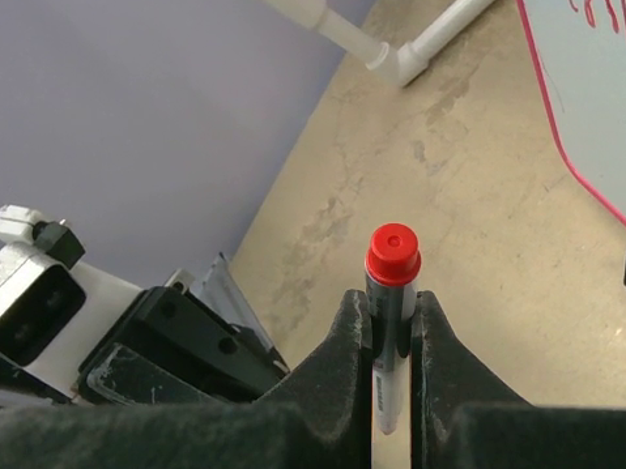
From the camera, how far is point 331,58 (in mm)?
809

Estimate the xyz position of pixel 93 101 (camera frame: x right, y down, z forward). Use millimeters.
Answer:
(-264, -163, 742)

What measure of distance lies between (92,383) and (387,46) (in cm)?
45.3

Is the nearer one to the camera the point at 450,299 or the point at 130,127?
the point at 450,299

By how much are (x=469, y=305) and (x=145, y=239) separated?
0.529m

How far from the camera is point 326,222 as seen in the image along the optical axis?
0.656 meters

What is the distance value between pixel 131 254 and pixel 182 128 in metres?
0.186

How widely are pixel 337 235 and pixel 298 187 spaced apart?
0.497 ft

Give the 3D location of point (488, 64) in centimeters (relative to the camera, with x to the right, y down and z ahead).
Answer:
(16.3, -15.9, 51.2)

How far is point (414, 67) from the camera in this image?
592 millimetres

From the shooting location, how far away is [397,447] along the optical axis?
0.426m

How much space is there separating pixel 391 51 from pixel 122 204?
0.416 meters

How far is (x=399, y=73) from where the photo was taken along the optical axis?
600 millimetres

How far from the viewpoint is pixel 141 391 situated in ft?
0.882

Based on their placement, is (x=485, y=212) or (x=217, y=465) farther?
(x=485, y=212)

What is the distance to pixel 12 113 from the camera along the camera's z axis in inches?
28.34

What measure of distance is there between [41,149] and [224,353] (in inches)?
22.03

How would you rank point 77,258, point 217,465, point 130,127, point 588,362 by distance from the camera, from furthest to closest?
point 130,127 → point 588,362 → point 77,258 → point 217,465

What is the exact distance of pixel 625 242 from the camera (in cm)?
32.7

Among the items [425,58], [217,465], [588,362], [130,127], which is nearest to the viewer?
[217,465]

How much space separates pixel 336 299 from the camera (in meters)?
0.576

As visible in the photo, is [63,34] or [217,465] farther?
[63,34]

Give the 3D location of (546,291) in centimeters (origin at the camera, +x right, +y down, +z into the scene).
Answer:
(15.7, 3.9, 36.4)
